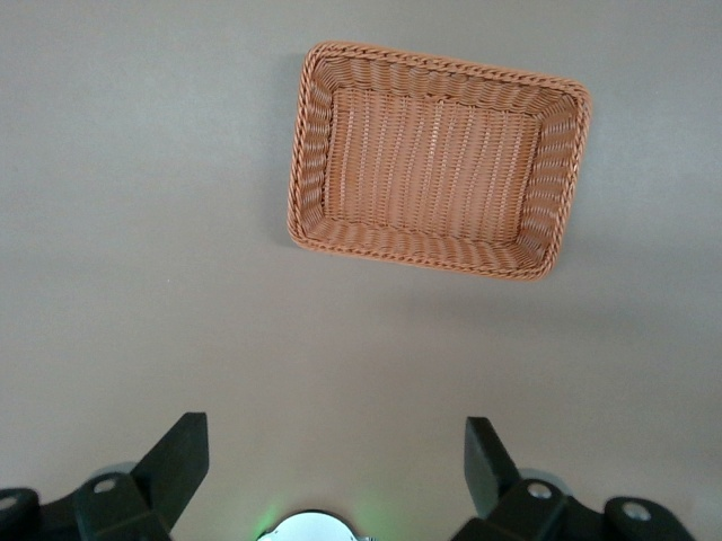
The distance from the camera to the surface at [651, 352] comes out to sixty-four centimetres.
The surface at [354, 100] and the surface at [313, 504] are sixty-one centimetres apart.
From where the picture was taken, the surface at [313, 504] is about seventy centimetres away.
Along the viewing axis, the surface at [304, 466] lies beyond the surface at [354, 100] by twelve centimetres.
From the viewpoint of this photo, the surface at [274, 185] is fifty-nine centimetres away.
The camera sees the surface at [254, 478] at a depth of sixty-nine centimetres.
